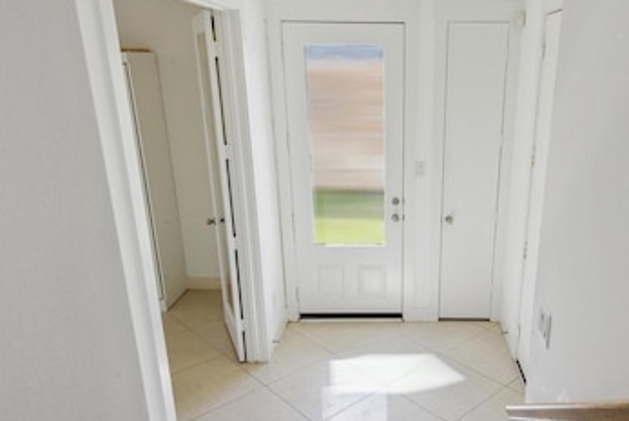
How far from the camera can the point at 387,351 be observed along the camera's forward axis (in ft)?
11.4

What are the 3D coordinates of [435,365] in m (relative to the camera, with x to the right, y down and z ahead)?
(0.86, 1.08, 3.22)

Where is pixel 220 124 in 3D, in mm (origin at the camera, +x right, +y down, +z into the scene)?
(-526, -507, 3077)

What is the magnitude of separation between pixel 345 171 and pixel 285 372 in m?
1.49

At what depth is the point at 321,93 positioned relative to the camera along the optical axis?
138 inches

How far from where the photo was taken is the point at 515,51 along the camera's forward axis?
319cm

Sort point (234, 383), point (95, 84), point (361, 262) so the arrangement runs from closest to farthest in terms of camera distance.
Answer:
point (95, 84) < point (234, 383) < point (361, 262)

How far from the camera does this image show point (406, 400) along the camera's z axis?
290 cm

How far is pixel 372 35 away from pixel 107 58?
81.4 inches

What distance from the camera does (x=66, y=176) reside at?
99cm

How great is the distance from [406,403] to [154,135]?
2.90m

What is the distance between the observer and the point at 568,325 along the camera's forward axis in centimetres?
116

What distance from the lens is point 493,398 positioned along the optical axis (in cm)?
283

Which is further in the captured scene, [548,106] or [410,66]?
[410,66]

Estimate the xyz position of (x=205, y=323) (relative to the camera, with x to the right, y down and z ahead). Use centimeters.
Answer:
(-83, 92, 407)

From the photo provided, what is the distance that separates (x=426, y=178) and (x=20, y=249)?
2.98 metres

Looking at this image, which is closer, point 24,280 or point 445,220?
point 24,280

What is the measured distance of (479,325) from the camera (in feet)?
12.1

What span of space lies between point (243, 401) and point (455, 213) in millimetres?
1969

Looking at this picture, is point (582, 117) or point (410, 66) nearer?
point (582, 117)

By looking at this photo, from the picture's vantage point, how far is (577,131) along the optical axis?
3.68ft

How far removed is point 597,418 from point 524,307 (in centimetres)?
233

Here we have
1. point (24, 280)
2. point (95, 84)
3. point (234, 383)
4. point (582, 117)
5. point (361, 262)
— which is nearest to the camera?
point (24, 280)
